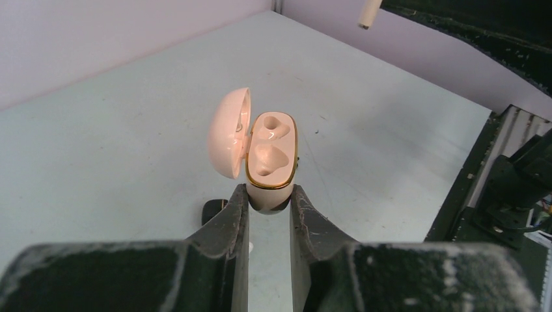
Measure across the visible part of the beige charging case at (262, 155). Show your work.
Real span ≈ 4.2 cm
Endpoints: (212, 122), (293, 176)
Span in pixels = sqrt((293 - 212)^2 + (176 - 122)^2) = 97 px
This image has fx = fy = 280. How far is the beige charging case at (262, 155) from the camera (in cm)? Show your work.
Depth = focal length * real span / span in pixels = 280 * 4.2 / 97 = 12.1 cm
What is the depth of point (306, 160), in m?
0.50
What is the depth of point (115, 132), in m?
0.50
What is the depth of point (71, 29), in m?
0.54
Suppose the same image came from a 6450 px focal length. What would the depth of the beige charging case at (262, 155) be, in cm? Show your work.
Depth = focal length * real span / span in pixels = 6450 * 4.2 / 97 = 279.3 cm
